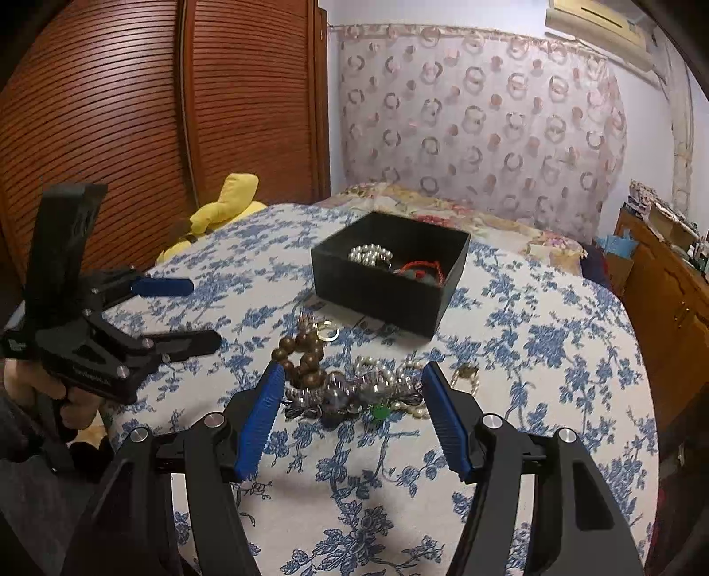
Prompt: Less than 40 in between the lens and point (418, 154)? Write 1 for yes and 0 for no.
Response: 0

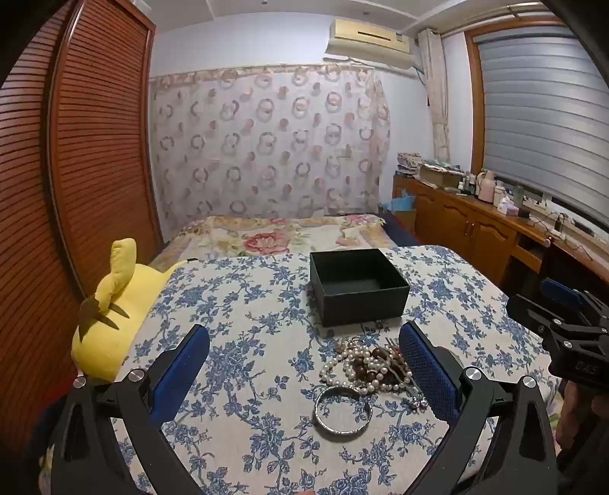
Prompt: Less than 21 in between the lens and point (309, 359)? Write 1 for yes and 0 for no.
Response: 1

